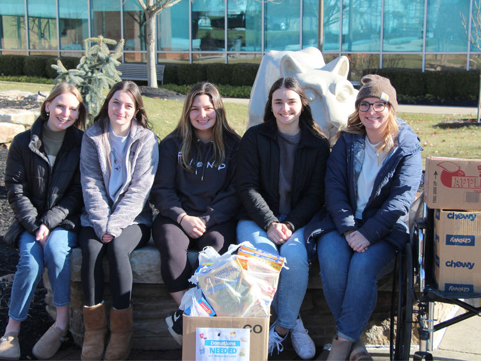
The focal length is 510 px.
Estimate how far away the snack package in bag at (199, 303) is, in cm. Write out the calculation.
Opposite edges: (179, 308), (212, 308)
Physical size ≈ 17.0 cm
Apparent size = 212 − 179 = 33 px
Depth = focal length × physical size ÷ apparent size = 510 × 17.0 ÷ 33 = 262.7 cm
